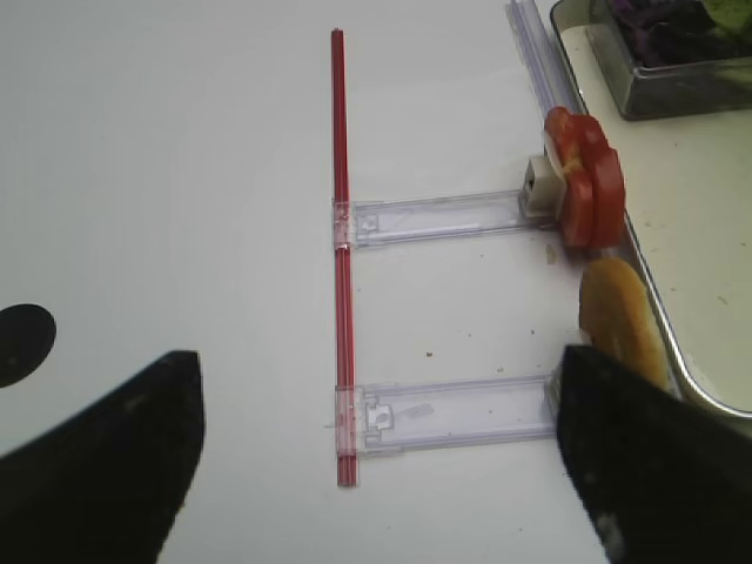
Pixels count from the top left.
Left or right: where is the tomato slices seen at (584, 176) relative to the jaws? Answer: right
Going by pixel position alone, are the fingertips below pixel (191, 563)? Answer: no
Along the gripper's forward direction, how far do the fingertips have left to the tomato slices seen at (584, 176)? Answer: about 8.3 inches
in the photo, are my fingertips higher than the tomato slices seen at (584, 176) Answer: no
